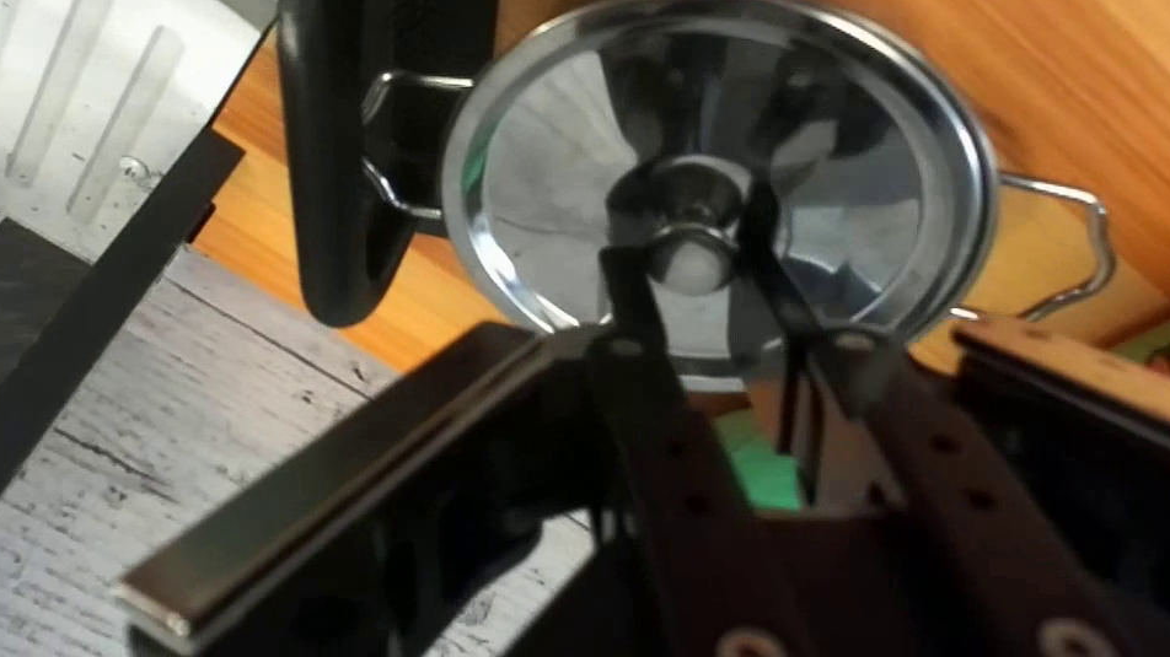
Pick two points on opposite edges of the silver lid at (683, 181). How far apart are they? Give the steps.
Actual size ≈ 10.4 cm
Endpoints: (443, 168), (995, 200)
Size in the image = sqrt((995 - 443)^2 + (200 - 168)^2) = 553 px
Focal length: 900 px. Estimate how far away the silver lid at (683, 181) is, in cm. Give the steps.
Depth = focal length * actual size / size in the image = 900 * 10.4 / 553 = 16.9 cm
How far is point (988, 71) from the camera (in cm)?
16.9
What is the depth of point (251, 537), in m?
0.088
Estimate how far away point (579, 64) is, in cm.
16.4
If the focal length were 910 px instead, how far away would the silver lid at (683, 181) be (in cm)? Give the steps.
Depth = focal length * actual size / size in the image = 910 * 10.4 / 553 = 17.1 cm
